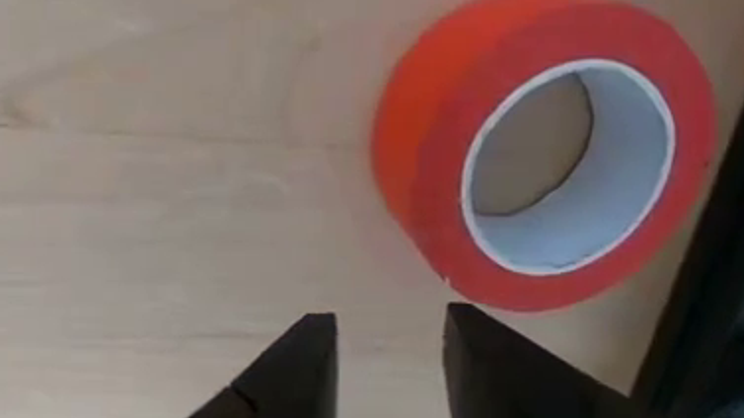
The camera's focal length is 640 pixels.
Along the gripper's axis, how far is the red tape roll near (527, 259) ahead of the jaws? 31 mm.
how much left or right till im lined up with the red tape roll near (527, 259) 33 mm to the right.
